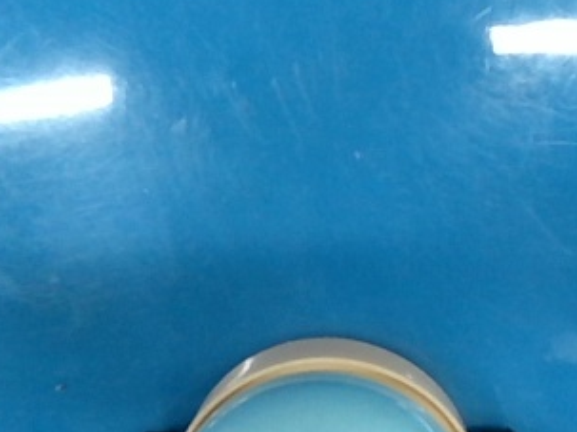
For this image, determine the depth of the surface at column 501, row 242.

14.7 centimetres

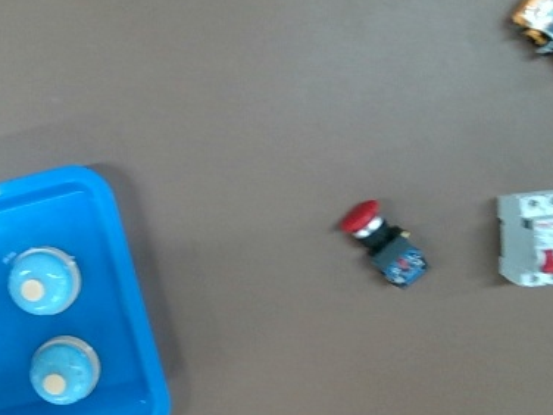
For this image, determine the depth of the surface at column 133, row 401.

53.1 centimetres

